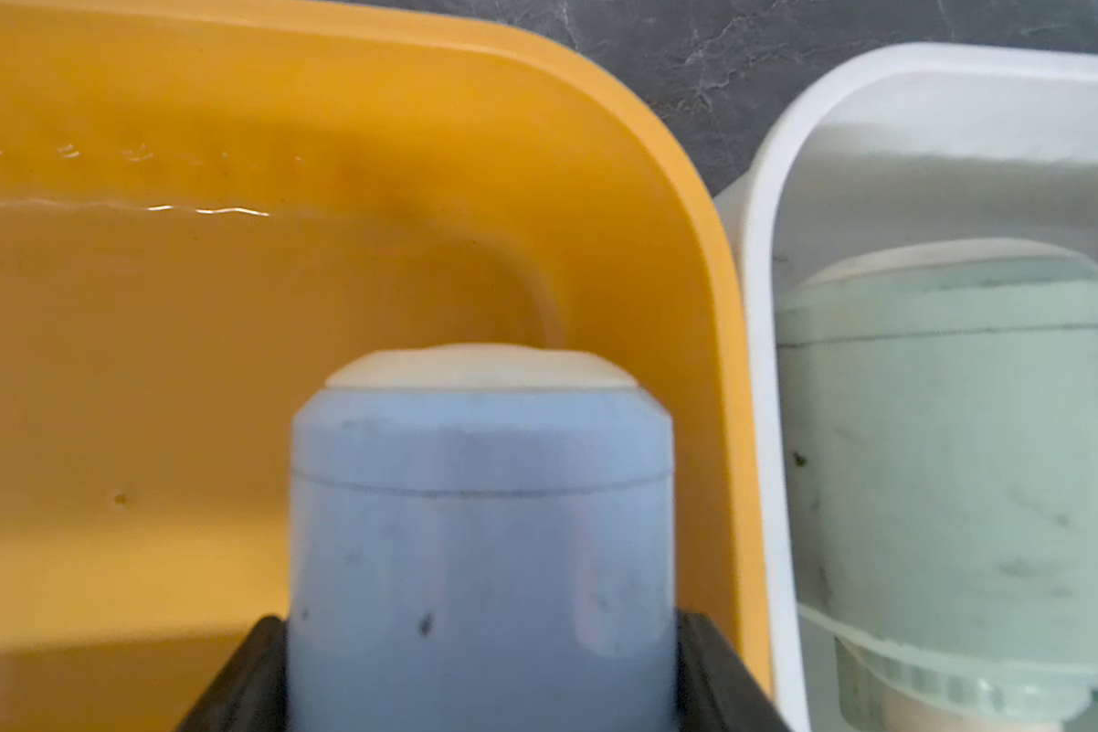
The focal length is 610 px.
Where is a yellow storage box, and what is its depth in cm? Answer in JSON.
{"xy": [159, 7], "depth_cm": 9.9}
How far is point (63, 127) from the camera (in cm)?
12.3
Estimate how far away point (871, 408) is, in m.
0.10
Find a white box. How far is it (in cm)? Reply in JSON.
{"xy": [1012, 76], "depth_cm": 13.3}
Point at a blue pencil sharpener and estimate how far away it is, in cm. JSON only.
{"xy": [480, 501], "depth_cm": 6.8}
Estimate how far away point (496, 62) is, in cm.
10.9
